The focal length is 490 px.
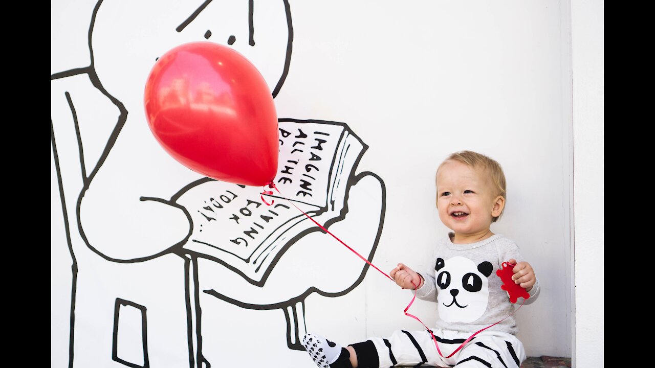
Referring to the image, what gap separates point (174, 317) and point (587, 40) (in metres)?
1.41

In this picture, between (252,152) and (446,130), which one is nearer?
(252,152)

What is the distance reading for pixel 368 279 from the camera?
151 centimetres

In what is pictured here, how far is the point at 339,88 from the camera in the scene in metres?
1.55

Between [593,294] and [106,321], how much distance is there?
1459 millimetres

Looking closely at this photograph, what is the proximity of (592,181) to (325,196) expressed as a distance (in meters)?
0.75

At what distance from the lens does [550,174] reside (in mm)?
1421

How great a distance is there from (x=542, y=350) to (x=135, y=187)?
1.37 m

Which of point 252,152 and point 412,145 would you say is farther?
point 412,145

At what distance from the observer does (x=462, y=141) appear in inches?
58.2

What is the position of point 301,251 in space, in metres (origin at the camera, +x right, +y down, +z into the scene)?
(-0.08, 0.21, 1.54)

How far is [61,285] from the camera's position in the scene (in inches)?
65.7

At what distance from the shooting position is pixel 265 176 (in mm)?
1317

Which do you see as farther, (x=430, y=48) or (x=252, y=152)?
(x=430, y=48)

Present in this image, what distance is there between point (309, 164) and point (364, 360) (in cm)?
61

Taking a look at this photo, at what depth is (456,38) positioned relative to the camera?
149 centimetres

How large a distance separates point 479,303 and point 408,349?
0.75 feet

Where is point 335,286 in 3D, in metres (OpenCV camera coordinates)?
(0.03, 0.32, 1.52)

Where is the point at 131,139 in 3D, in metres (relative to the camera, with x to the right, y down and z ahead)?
(-0.67, -0.15, 1.66)

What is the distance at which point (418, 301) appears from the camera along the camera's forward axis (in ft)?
4.83

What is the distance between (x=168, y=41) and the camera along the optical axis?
1652mm
